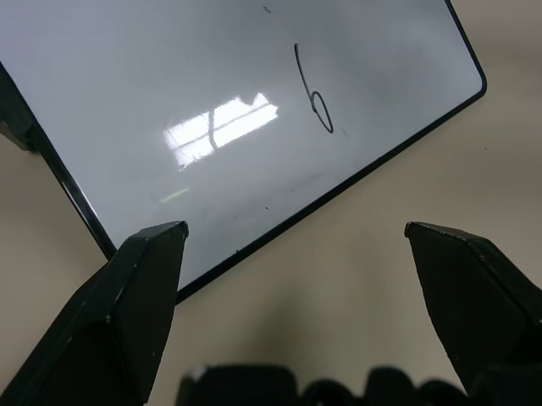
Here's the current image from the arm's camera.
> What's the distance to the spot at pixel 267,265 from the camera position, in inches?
6.6
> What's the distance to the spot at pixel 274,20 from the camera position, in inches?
7.1
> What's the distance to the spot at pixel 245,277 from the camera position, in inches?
6.4
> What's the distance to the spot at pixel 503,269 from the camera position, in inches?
2.7
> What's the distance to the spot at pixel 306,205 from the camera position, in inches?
7.2
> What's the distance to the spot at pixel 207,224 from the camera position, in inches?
6.2
